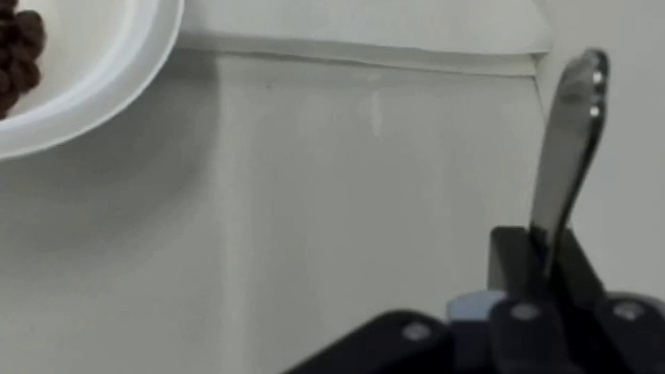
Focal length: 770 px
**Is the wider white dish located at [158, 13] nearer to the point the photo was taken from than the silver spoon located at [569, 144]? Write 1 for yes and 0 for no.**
0

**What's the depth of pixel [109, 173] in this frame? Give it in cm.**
Approximately 24.6 centimetres.

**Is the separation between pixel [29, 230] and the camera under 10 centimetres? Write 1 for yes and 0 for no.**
0

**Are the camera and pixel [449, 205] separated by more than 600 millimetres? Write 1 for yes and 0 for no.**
0

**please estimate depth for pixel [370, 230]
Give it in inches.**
11.9 inches, roughly.

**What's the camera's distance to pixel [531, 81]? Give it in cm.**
About 42.8 centimetres from the camera.

